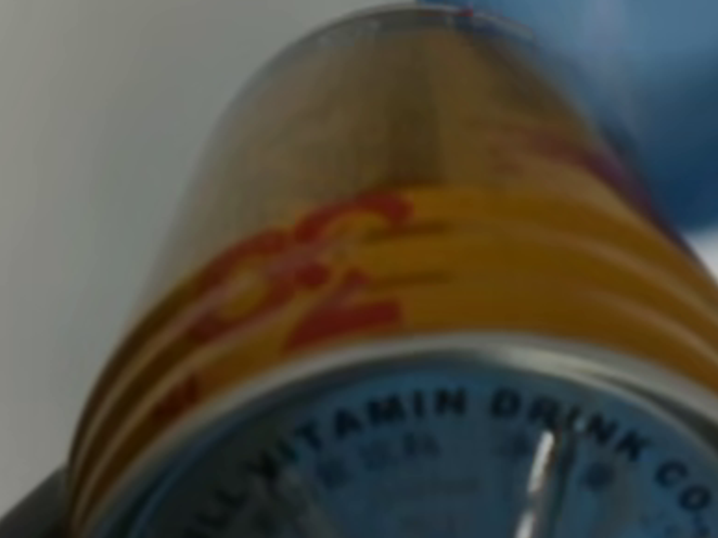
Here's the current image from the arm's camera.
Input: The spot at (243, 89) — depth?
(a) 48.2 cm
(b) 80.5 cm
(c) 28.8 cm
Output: c
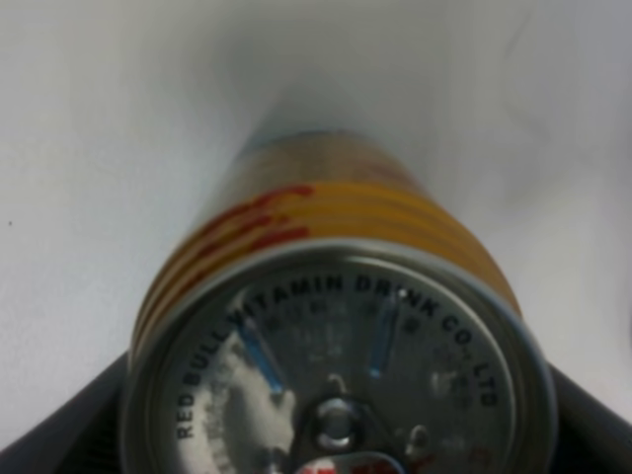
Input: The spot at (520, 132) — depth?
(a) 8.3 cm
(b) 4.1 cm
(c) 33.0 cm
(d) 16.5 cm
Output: d
